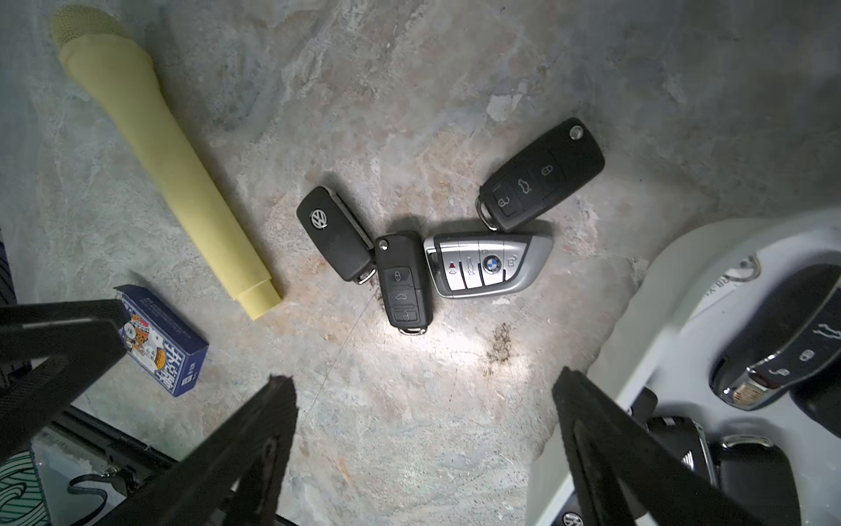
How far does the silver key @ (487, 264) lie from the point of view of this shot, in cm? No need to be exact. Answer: Estimated at 18 cm.
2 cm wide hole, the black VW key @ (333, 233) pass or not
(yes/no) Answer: no
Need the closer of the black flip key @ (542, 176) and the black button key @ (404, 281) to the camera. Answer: The black flip key is in front.
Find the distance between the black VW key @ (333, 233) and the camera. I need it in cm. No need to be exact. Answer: 20 cm from the camera.
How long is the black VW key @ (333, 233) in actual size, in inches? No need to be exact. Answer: I make the black VW key @ (333, 233) about 3 in.
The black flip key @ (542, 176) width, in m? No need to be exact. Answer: Probably around 0.03 m.
